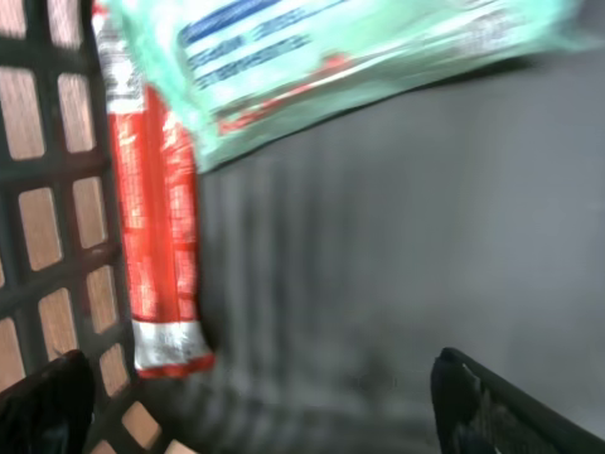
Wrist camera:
**From where this photo was taken, how far away is the spot at column 429, row 296 (centimeters)?**
16.9 centimeters.

**Camera-to-spot at column 248, row 276 range (centimeters)?**
17.6 centimeters.

**Depth estimate for the spot at column 565, row 30, please. Report lengths in centimeters.**
14.0 centimeters.

**Tell me which of the spot at column 487, row 44 and the spot at column 143, row 339 is more distant from the lens.**
The spot at column 143, row 339.

**23 centimeters: is the spot at column 545, row 303 farther than that from the camera?**
No.

**What distance separates the spot at column 565, row 30 from the spot at column 248, row 276 (centimeters)?**
14.2 centimeters.

**How far off is the spot at column 143, row 339 from the spot at column 429, row 296 (centimeters)?**
12.3 centimeters.

